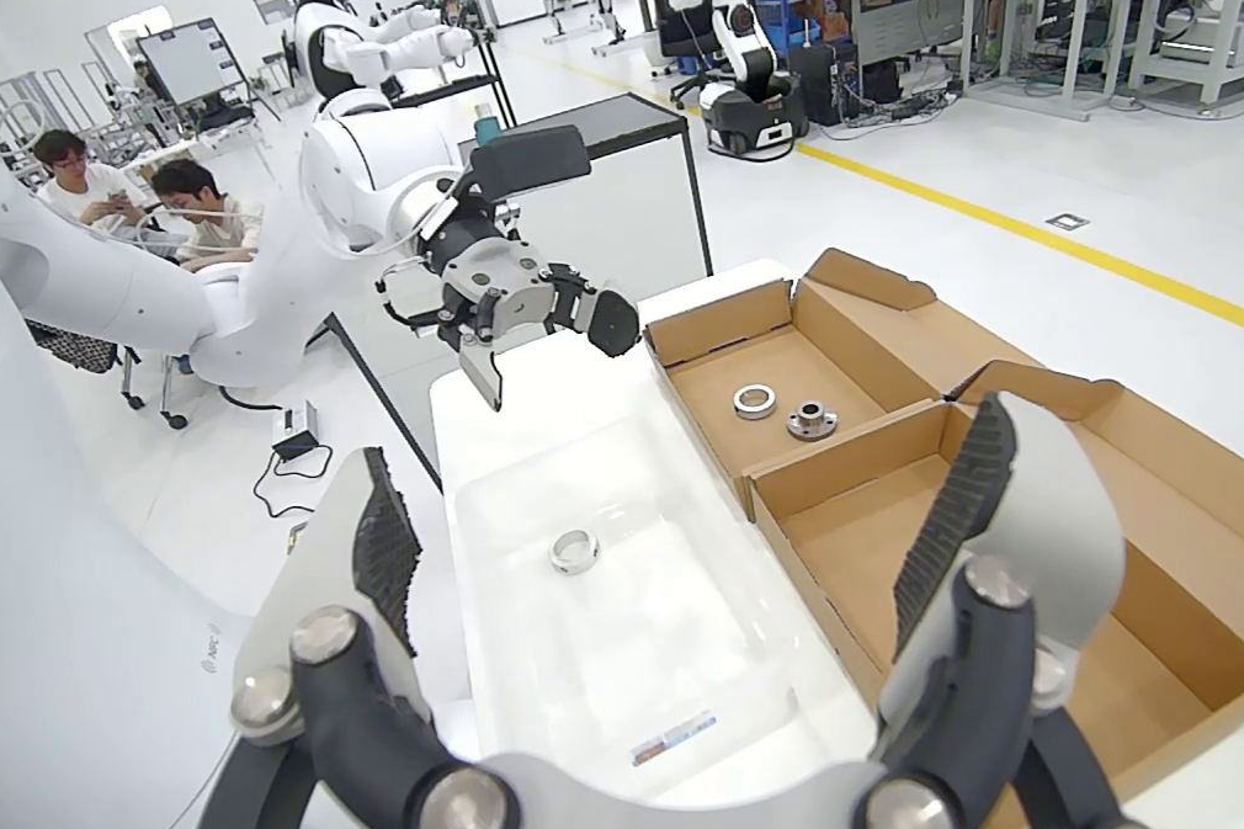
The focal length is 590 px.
To reach the whiteboard @ (x=195, y=62), the small label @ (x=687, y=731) would have to move horizontally in the image, toward the left.
the small label is the destination; in depth from the camera, the whiteboard @ (x=195, y=62) goes closer
In image terms, the vertical direction the small label must move to reach the whiteboard @ (x=195, y=62) is up.
